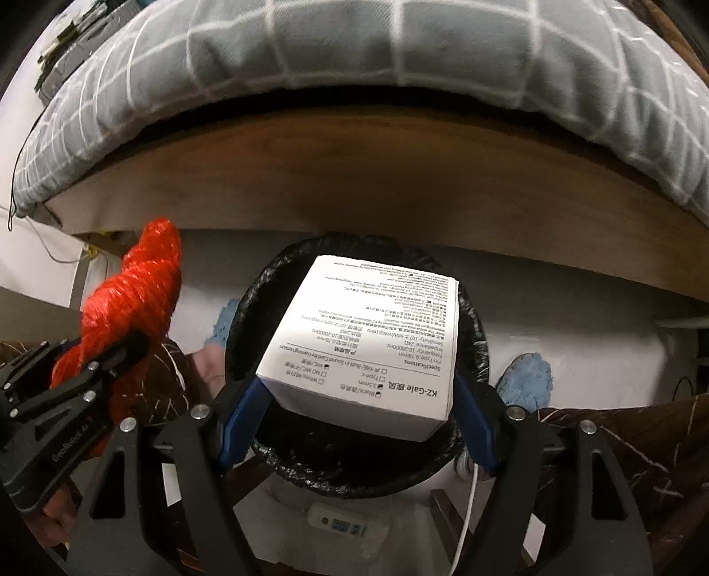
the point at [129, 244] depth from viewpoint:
26.8 in
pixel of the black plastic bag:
[472, 328]
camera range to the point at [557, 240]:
8.2 in
